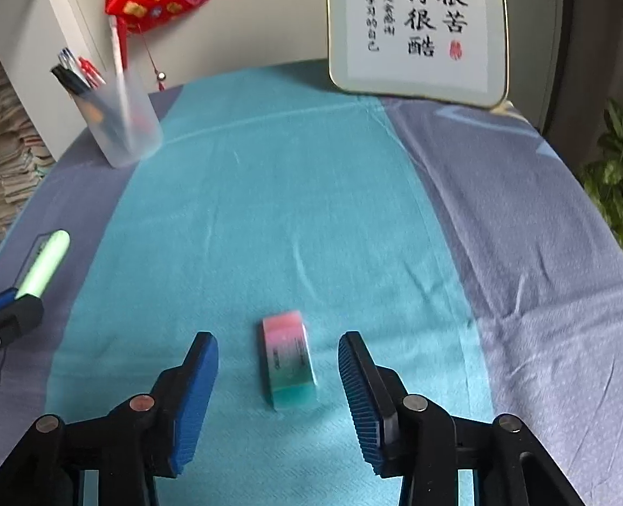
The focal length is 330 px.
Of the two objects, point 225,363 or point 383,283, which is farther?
point 383,283

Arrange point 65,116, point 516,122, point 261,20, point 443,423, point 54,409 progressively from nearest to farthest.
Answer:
point 443,423 < point 54,409 < point 516,122 < point 261,20 < point 65,116

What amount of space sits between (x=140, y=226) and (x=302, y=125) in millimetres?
169

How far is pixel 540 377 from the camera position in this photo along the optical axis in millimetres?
128

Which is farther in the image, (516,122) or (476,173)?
(516,122)

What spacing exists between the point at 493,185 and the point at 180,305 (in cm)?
22.8

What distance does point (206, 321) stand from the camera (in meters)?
0.174

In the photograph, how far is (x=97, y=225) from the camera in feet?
0.795

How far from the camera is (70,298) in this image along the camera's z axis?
0.194 metres

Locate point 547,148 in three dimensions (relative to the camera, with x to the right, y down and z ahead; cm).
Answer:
(21.9, -9.4, 23.9)

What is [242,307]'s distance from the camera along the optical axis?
0.177 metres

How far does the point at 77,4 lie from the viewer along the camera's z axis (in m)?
0.425

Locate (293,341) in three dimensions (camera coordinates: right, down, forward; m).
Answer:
(-0.008, 0.041, 0.151)

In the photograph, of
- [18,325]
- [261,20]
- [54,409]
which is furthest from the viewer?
[261,20]

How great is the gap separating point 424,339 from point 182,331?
0.128 metres

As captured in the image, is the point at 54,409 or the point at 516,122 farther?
the point at 516,122

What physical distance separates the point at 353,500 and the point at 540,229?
0.194m

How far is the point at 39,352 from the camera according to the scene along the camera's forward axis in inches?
6.46

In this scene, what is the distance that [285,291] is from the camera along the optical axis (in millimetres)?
181

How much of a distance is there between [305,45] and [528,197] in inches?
21.62

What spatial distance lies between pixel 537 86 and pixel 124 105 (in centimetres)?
85.7

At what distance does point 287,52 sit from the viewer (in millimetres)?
584

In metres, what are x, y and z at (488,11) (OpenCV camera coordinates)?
(0.186, -0.240, 0.233)
